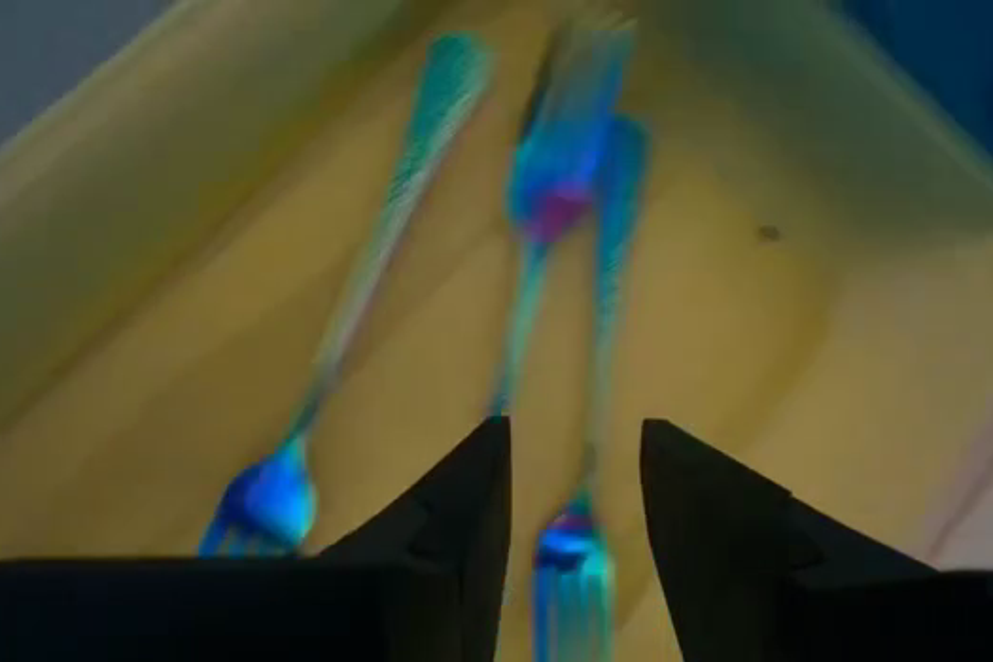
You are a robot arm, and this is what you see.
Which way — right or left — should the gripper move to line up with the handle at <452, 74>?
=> left
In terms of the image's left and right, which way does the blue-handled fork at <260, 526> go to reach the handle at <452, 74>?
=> right
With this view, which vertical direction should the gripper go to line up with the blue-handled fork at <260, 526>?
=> down
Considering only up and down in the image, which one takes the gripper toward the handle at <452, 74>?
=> up
